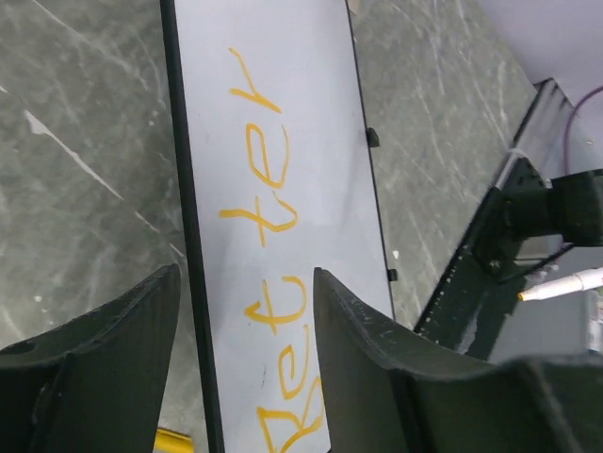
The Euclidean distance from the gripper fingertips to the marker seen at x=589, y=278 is 18.6 cm.
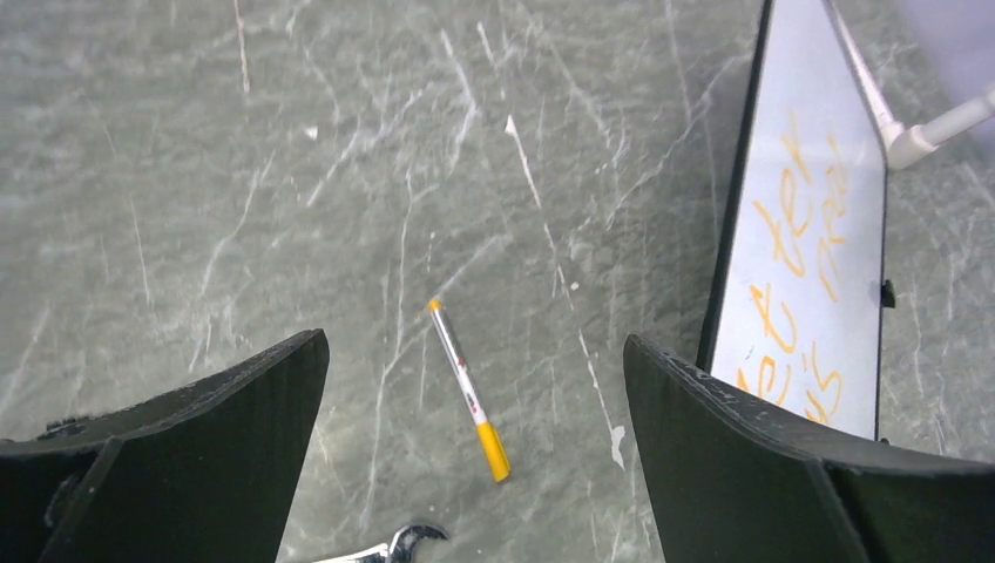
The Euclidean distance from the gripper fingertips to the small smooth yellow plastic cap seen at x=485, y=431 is 24.4 cm.
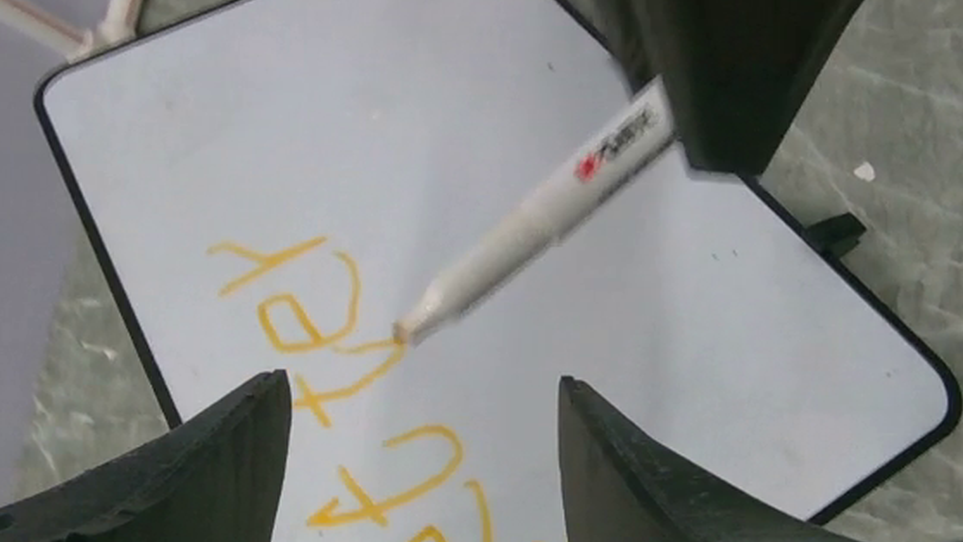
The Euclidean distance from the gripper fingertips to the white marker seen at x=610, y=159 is 6.0 cm.
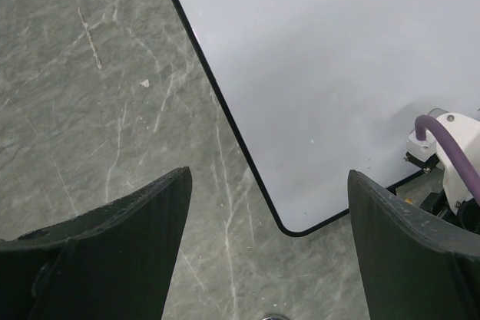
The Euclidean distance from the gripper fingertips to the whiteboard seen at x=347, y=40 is 21.7 cm.
